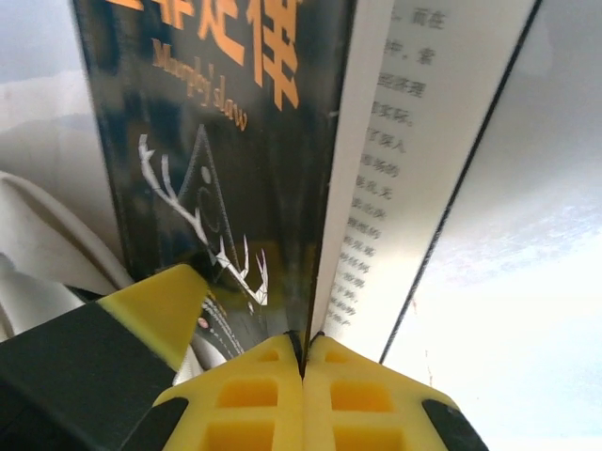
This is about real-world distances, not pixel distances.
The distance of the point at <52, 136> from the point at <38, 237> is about 2 in.
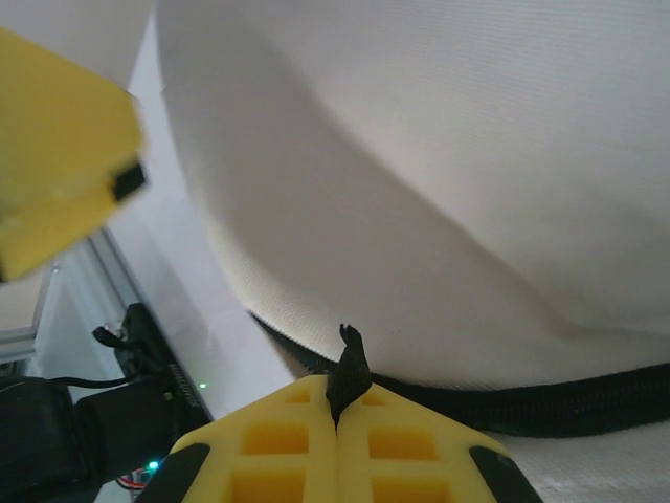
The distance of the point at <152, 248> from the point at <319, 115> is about 8 in.
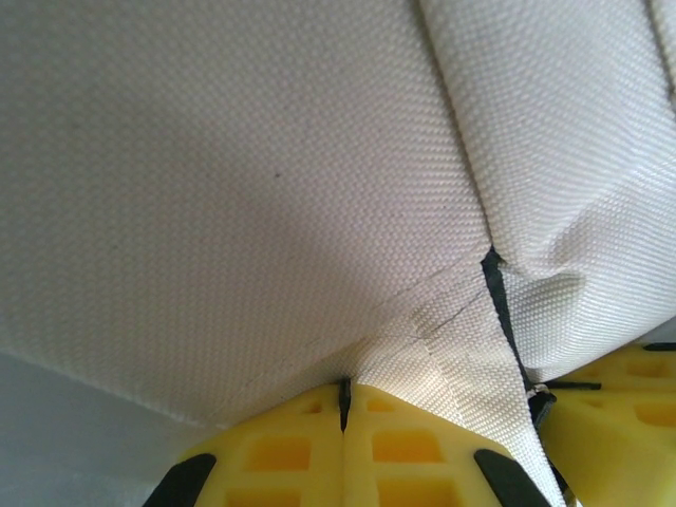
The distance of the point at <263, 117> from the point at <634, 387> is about 5 in.
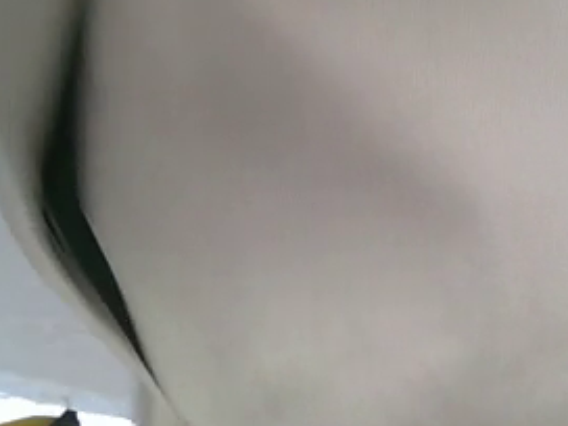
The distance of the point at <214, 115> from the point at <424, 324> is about 3 in.
